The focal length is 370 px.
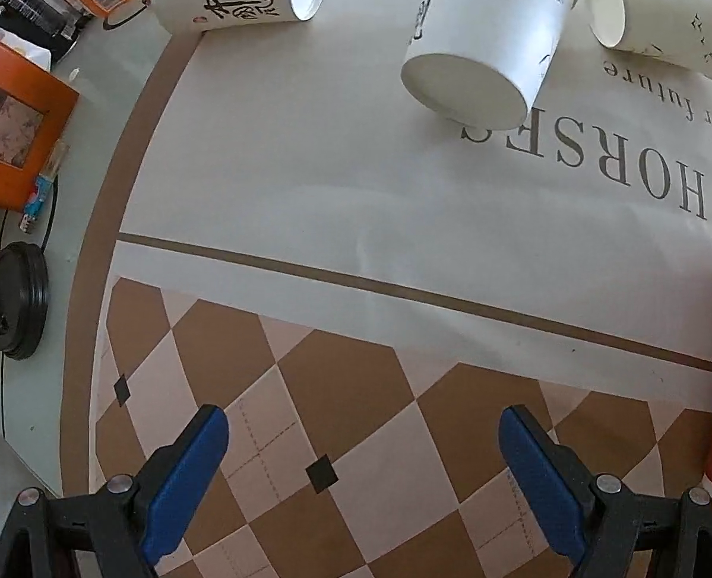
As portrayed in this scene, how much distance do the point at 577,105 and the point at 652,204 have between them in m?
0.062

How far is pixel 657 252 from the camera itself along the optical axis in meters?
0.128

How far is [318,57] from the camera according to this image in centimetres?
17.3

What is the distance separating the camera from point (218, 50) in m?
0.189

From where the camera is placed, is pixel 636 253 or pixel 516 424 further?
pixel 636 253

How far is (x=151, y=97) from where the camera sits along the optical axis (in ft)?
0.640

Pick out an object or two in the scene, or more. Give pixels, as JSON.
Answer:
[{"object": "black lid", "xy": [16, 310]}]

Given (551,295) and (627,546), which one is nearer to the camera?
(627,546)

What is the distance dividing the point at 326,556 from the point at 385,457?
6.2cm

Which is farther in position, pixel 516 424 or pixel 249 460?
pixel 249 460

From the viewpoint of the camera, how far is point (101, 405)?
0.171m

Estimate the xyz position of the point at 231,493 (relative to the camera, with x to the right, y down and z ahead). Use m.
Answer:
(-0.061, 0.099, 0.150)

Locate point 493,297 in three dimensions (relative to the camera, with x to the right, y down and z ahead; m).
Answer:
(0.056, 0.003, 0.141)

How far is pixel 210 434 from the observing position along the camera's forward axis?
3.79 inches

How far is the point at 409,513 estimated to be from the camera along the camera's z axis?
13.5 cm

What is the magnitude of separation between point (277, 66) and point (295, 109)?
39 millimetres

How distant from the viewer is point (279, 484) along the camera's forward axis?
147 mm

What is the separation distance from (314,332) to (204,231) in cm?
7.7
